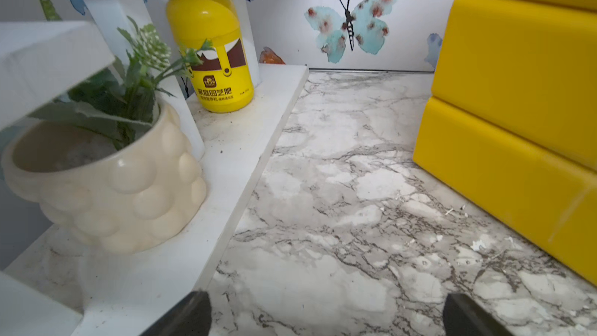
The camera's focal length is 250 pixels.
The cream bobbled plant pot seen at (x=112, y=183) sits 15.0 centimetres from the gripper's fingertips.
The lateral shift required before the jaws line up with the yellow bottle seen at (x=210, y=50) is 12.7 centimetres left.
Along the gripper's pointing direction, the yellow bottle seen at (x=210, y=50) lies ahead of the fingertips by 23.9 centimetres.
